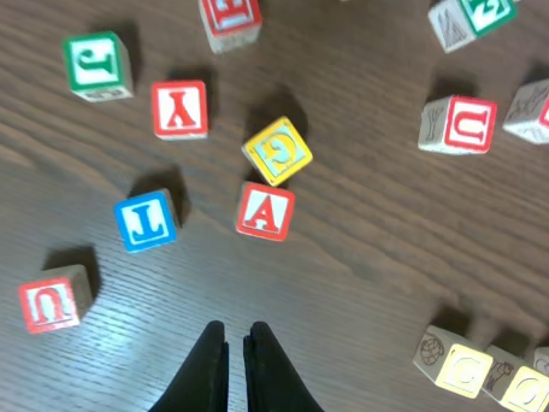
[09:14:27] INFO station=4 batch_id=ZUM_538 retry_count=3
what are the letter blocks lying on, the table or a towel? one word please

table

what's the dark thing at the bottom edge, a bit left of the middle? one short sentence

it's the black two-fingered tip of the gripper.

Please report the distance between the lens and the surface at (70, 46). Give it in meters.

Depth: 0.205 m.

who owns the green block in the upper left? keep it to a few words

can't tell from the photo

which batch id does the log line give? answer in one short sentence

the batch id is ZUM_538.

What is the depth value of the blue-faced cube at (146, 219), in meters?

The depth is 0.220 m.

